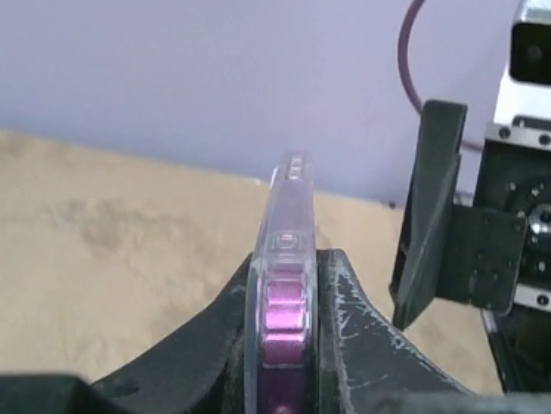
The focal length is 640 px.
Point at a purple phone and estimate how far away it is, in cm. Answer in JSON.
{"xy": [279, 357], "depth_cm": 9.3}
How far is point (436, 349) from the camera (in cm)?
61.6
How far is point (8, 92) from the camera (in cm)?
81.0
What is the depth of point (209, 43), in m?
0.78
